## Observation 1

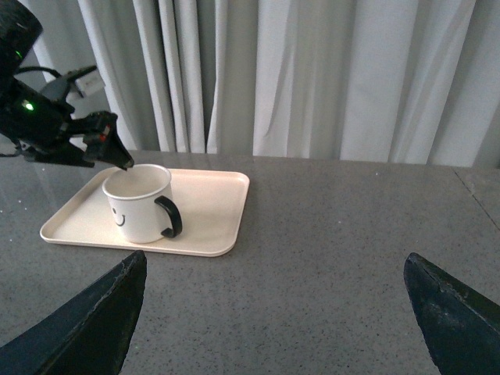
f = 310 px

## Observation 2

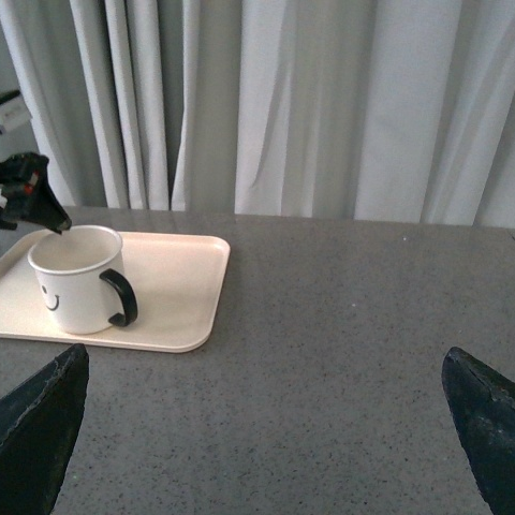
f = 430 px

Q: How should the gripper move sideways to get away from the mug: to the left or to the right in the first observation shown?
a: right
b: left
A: a: right
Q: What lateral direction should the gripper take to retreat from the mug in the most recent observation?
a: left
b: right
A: b: right
